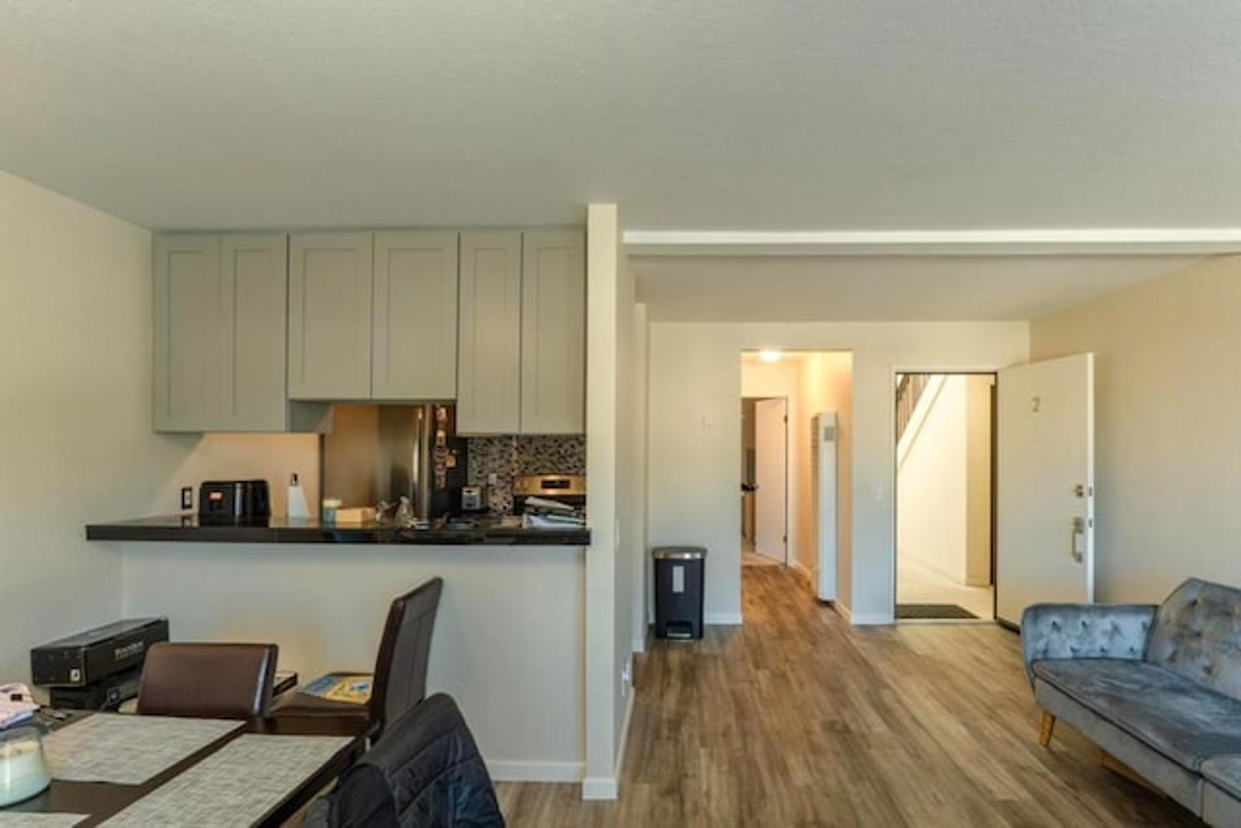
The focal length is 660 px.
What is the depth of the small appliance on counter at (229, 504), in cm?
316.4
